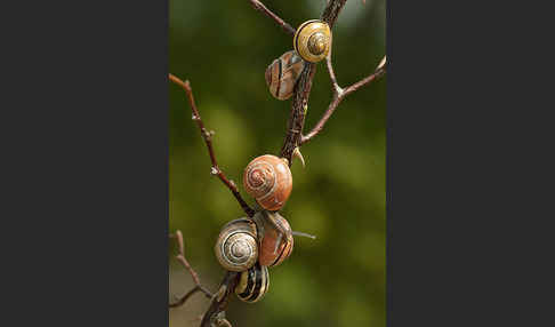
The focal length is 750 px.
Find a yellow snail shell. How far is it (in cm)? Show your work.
Location: (313, 40)
Edges: (308, 61), (316, 20)
Size in the image = sqrt((316 - 308)^2 + (61 - 20)^2) = 42 px
Actual size ≈ 1.6 cm
Depth = focal length * actual size / size in the image = 750 * 1.6 / 42 = 28.6 cm
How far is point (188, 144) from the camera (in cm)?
41.9
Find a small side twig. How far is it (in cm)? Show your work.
Location: (210, 148)
Edges: (171, 74), (249, 216)
Size in the image = sqrt((249 - 171)^2 + (216 - 74)^2) = 162 px
Actual size ≈ 6.0 cm
Depth = focal length * actual size / size in the image = 750 * 6.0 / 162 = 27.8 cm
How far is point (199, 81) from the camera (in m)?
0.429
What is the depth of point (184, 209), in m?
0.417
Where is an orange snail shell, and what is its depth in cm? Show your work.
Location: (268, 181)
Edges: (260, 156), (278, 209)
Size in the image = sqrt((278 - 260)^2 + (209 - 156)^2) = 56 px
Actual size ≈ 2.2 cm
Depth = focal length * actual size / size in the image = 750 * 2.2 / 56 = 29.5 cm
